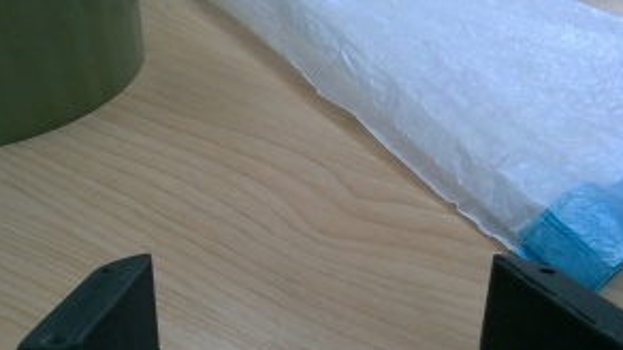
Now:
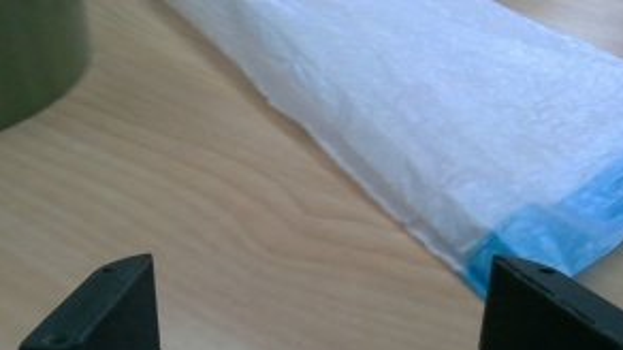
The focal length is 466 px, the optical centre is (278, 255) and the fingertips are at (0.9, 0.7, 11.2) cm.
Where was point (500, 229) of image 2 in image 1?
[555, 207]
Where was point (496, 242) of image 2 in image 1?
[551, 220]
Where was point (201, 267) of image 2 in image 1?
[255, 247]
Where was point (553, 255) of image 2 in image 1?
[613, 232]
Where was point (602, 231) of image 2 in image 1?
out of view
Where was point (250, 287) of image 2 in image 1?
[303, 265]
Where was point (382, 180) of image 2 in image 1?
[432, 163]
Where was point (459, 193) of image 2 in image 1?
[512, 172]
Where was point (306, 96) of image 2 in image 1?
[354, 83]
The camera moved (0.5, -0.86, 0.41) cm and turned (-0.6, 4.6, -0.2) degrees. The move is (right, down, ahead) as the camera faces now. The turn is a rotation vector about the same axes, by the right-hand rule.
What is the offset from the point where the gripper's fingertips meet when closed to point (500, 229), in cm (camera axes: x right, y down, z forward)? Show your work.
Match in image 1: (555, 207)
Lens distortion: small
Corrected for the turn = (555, 207) rotated by (0.6, -4.6, 0.2) degrees = (507, 205)
Disparity in y = 205 - 229 = -24 px
Pixels from centre = 205 - 255 = -50 px
Depth = (focal length · move down - pixels from centre · move ahead) / disparity = (466 · (-0.86) - (-50) · 0.41) / (-24) = (-400.76 - (-20.5)) / (-24) = -380.26 / (-24) = 15.8 cm
Right of the camera = (x - centre x) · depth / focal length = (500 - 278) · 15.8 / 466 = 7.5 cm
Down from the camera = (y - centre y) · depth / focal length = (229 - 255) · 15.8 / 466 = -0.9 cm
Offset = (right, down, depth) - fingertips = (7.5, -0.9, 15.8) - (0.9, 0.7, 11.2) = (6.6, -1.6, 4.6) cm
Between the fingers? no
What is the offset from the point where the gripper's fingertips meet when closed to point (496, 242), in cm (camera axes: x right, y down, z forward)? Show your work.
Match in image 1: (551, 220)
Lens distortion: small
Corrected for the turn = (551, 220) rotated by (0.6, -4.6, 0.2) degrees = (503, 218)
Disparity in y = 218 - 242 = -24 px
Pixels from centre = 218 - 255 = -37 px
Depth = (focal length · move down - pixels from centre · move ahead) / disparity = (466 · (-0.86) - (-37) · 0.41) / (-24) = (-400.76 - (-15.17)) / (-24) = -385.59 / (-24) = 16.1 cm
Right of the camera = (x - centre x) · depth / focal length = (496 - 278) · 16.1 / 466 = 7.5 cm
Down from the camera = (y - centre y) · depth / focal length = (242 - 255) · 16.1 / 466 = -0.4 cm
Offset = (right, down, depth) - fingertips = (7.5, -0.4, 16.1) - (0.9, 0.7, 11.2) = (6.6, -1.1, 4.9) cm
Between the fingers? no
